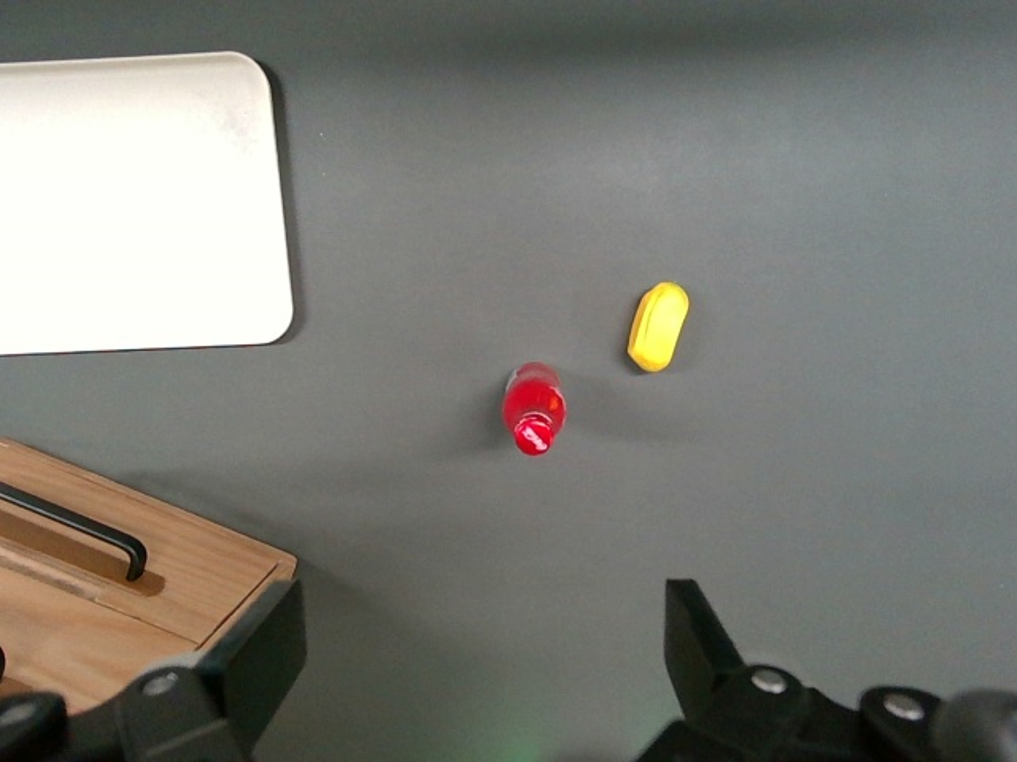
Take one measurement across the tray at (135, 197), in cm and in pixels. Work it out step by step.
Real span ~ 27.3 cm
Opposite edges: (135, 57), (147, 347)
Span in pixels = sqrt((147 - 135)**2 + (347 - 57)**2) = 290 px
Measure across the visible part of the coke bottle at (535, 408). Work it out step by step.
Real span ~ 5.1 cm
Opposite edges: (502, 408), (566, 408)
Span in pixels = 566 - 502 = 64 px
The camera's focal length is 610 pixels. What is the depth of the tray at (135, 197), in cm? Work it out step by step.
Depth = focal length * real span / span in pixels = 610 * 27.3 / 290 = 57.4 cm
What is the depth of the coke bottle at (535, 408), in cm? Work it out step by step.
Depth = focal length * real span / span in pixels = 610 * 5.1 / 64 = 48.6 cm
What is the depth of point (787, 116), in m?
0.57
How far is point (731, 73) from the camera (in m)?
0.57
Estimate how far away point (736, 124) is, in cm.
57.6
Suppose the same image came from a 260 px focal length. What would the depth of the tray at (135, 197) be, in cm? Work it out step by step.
Depth = focal length * real span / span in pixels = 260 * 27.3 / 290 = 24.5 cm
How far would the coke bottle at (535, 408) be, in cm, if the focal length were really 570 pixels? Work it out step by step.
Depth = focal length * real span / span in pixels = 570 * 5.1 / 64 = 45.4 cm
